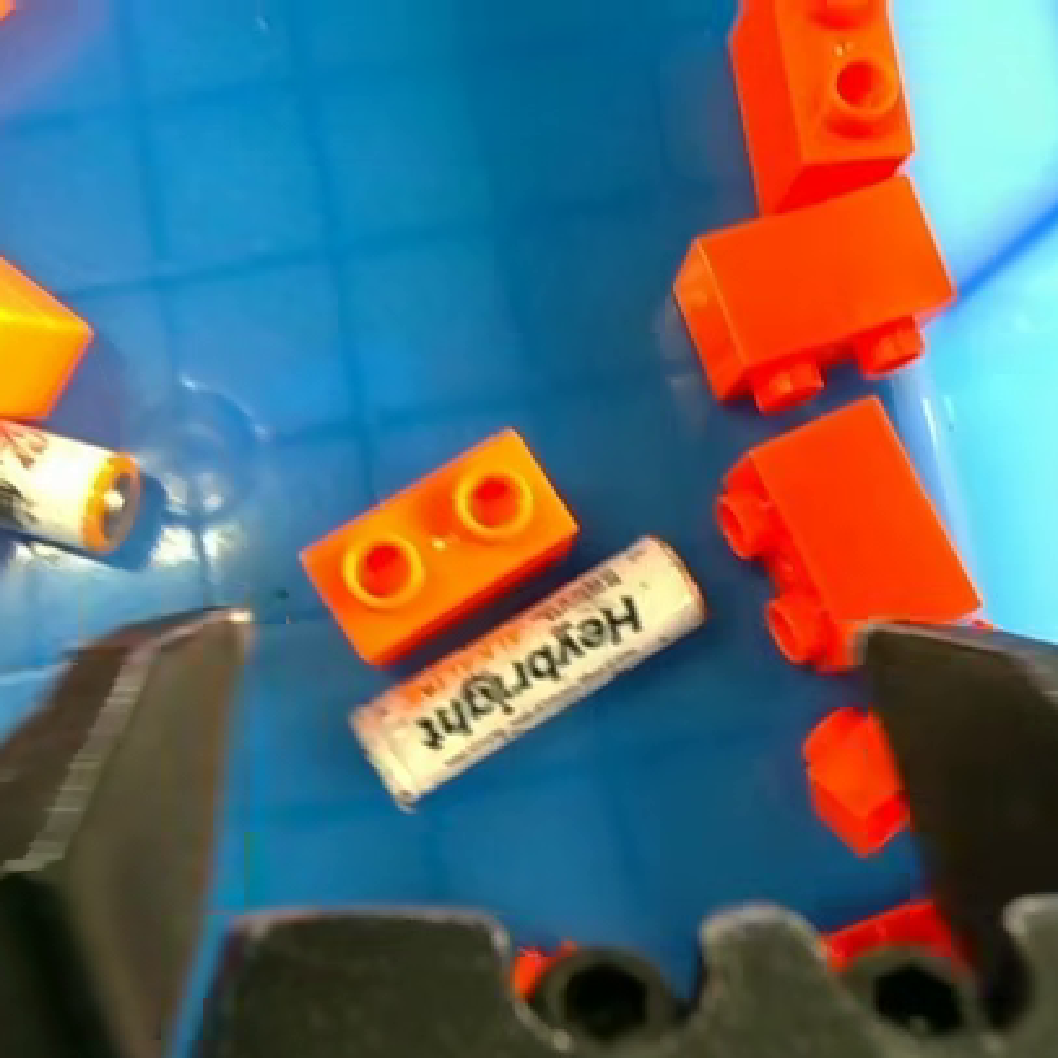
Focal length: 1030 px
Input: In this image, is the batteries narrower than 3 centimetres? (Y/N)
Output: Y.
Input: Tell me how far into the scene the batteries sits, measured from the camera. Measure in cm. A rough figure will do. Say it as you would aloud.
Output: Thirteen centimetres.
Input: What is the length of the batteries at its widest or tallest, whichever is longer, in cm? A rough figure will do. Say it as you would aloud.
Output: Five centimetres.
